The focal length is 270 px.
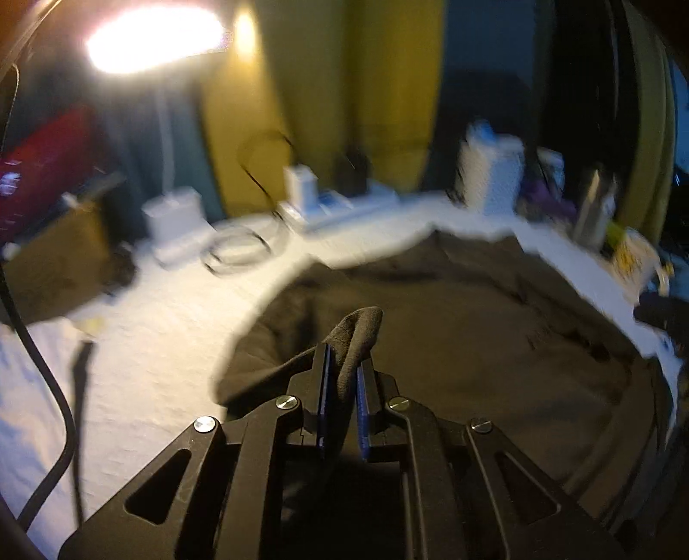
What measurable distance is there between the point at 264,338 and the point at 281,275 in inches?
4.29

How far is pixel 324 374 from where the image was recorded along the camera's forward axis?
9.4 centimetres

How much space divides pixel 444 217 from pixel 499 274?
0.529 ft

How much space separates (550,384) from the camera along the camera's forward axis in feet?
0.561

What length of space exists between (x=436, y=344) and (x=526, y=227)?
33.4cm

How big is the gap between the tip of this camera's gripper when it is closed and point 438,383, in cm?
10.7

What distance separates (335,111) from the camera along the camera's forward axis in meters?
0.341

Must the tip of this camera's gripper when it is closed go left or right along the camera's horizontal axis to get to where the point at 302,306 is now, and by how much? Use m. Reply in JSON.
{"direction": "left", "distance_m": 0.036}

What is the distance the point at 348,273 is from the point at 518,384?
20.3cm

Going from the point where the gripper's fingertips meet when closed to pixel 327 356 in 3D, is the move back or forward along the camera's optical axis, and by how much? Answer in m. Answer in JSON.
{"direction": "back", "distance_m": 0.024}

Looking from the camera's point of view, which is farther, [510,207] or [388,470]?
[510,207]

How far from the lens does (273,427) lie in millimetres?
66

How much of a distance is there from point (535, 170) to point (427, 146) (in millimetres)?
256

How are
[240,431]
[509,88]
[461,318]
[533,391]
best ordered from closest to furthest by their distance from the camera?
[240,431] → [533,391] → [461,318] → [509,88]

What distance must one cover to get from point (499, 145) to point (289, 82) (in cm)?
33.8

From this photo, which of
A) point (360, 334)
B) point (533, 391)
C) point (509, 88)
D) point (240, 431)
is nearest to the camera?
point (240, 431)

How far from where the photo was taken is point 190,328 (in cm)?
23.5

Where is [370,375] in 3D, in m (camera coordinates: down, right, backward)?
(0.034, 0.010, -0.094)

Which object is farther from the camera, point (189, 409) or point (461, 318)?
point (461, 318)

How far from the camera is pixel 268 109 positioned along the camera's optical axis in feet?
0.938

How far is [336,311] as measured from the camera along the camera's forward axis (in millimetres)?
240

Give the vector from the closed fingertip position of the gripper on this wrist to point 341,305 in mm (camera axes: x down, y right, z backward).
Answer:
(-15, -1, -114)

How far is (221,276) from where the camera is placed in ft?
0.974

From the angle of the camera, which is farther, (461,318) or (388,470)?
(461,318)

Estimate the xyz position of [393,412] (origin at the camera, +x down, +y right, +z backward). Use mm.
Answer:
(40, 16, -74)

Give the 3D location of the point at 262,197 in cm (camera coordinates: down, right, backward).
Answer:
(-14.2, -13.1, -39.9)

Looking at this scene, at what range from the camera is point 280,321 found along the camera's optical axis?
0.734ft
